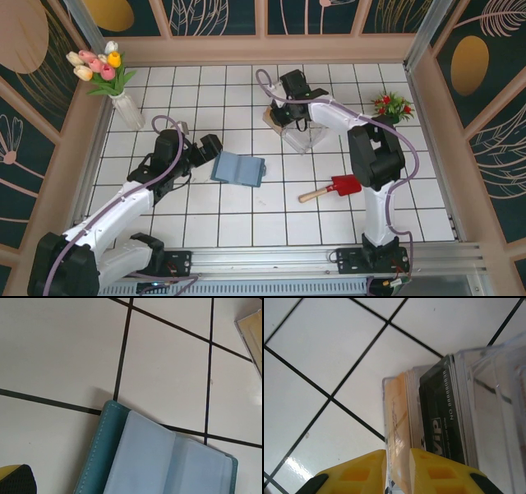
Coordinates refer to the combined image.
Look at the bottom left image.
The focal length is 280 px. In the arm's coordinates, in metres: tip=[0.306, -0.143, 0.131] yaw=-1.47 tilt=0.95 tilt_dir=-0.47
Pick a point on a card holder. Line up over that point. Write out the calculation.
Card holder: at (152, 488)
Where the gripper would land: (59, 469)
Gap right in the image ≈ 0.066 m
Gap up in the image ≈ -0.015 m
Image right, in the arm's axes = (cos(yaw), sin(yaw)) = (cos(-1.47), sin(-1.47)) = (0.101, -0.995)
Image up, in the arm's axes = (-sin(yaw), cos(yaw)) = (0.995, 0.101)
Move = gap right × image right + gap up × image up = 0.066 × (0.101, -0.995) + (-0.015) × (0.995, 0.101) = (-0.008, -0.067) m
Goal = tip + move = (0.306, -0.143) + (-0.008, -0.067) = (0.298, -0.210) m
Length of the move = √((-0.008)² + (-0.067)²) = 0.067 m
Lined up already (within 0.02 m)? 0.067 ≥ 0.02, so no
